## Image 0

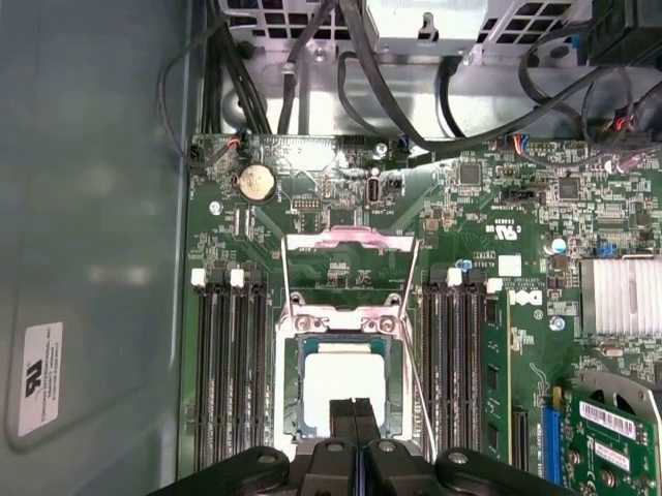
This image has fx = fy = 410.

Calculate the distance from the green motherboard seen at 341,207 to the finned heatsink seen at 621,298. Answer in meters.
0.163
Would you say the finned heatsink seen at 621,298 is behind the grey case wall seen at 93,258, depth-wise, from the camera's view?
Yes.
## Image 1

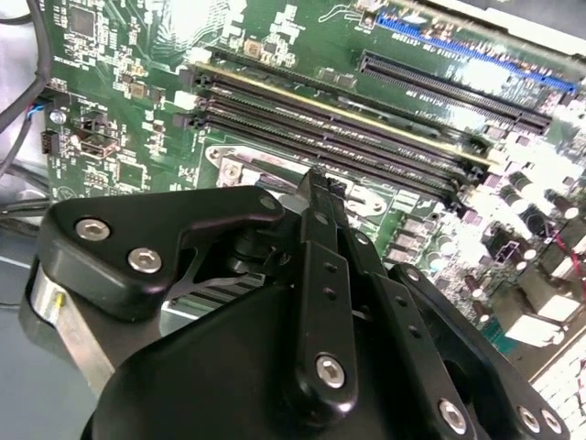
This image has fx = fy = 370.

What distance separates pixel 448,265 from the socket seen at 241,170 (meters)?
0.133
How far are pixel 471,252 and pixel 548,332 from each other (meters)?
0.057
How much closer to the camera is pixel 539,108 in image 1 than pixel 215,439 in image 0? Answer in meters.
0.055
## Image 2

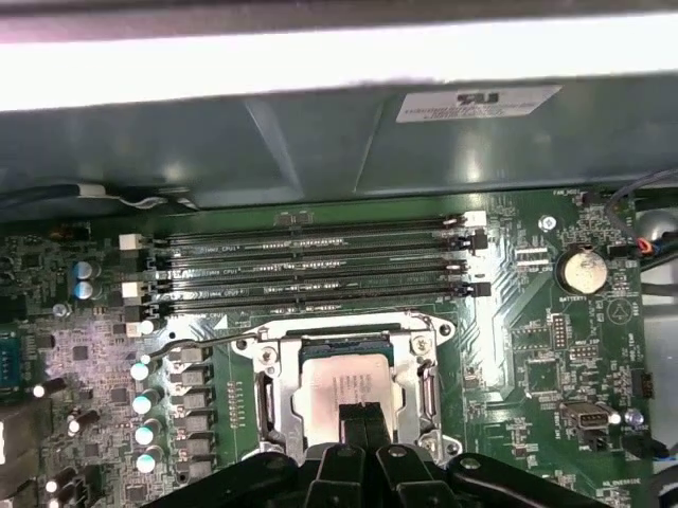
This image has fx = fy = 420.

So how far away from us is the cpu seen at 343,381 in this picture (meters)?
0.186
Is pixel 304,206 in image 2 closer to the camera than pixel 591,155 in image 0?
Yes.
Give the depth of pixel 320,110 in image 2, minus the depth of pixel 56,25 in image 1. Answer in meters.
-0.089
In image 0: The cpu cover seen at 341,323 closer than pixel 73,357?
No.
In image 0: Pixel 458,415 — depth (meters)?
0.224
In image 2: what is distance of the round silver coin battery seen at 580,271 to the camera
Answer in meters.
0.191
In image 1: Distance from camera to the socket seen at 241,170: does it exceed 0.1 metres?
Yes.
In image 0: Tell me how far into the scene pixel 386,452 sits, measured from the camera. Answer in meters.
0.106
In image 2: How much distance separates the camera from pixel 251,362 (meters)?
0.193
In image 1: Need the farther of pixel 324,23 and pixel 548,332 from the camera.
pixel 548,332
